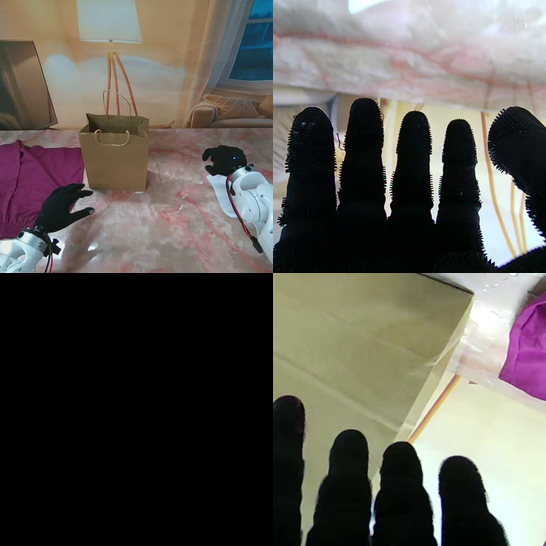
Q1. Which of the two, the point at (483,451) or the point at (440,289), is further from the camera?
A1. The point at (483,451), by depth.

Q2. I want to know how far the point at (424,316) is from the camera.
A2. Depth: 258 mm.

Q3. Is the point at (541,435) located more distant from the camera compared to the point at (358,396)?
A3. Yes.

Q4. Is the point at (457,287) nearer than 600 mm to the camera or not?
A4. Yes.

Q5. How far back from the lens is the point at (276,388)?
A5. Roughly 260 mm from the viewpoint.

